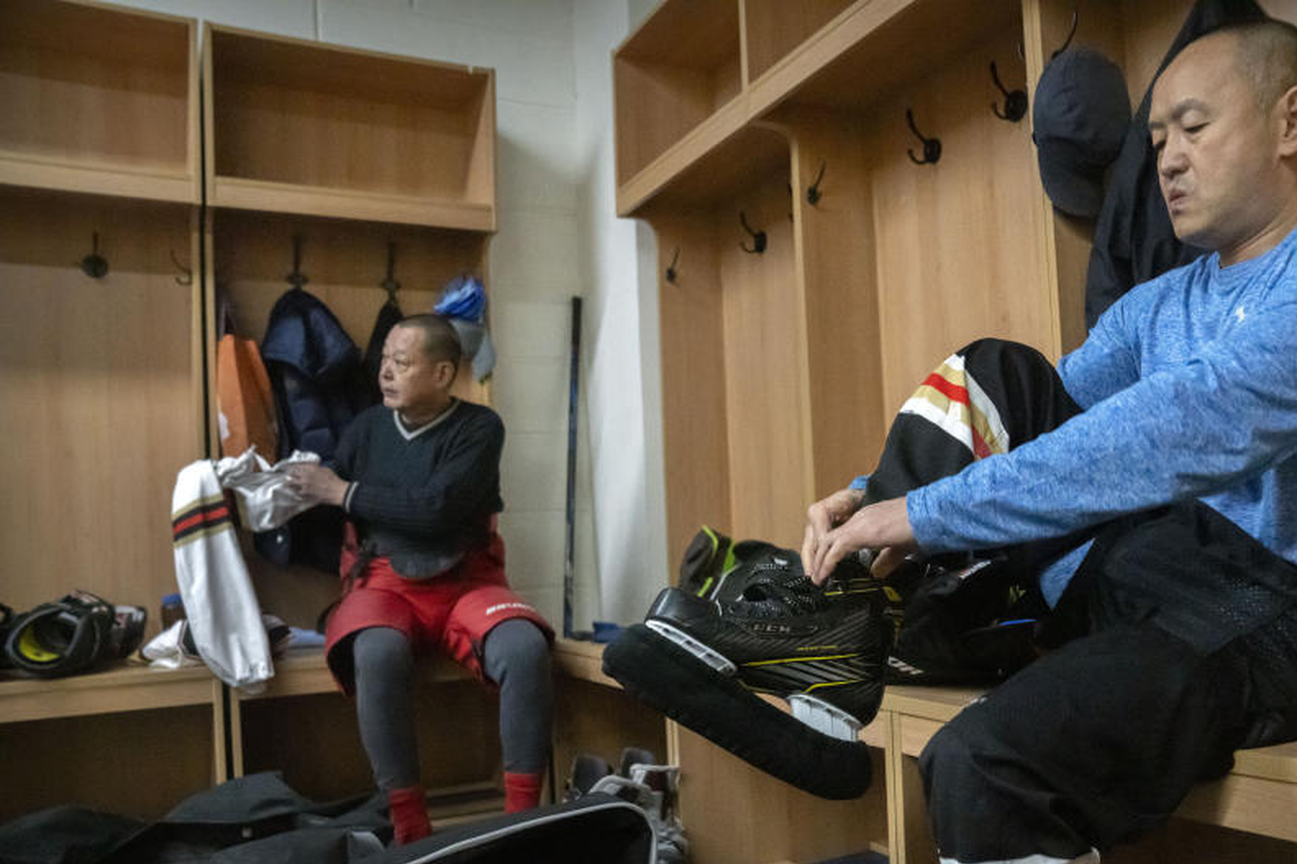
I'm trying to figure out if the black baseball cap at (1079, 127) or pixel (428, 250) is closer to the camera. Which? The black baseball cap at (1079, 127) is the nearer one.
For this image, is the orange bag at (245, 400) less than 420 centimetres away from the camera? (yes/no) Yes
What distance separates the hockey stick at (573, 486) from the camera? The hockey stick at (573, 486) sits about 381 centimetres away.
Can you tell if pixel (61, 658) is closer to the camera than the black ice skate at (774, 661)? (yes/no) No
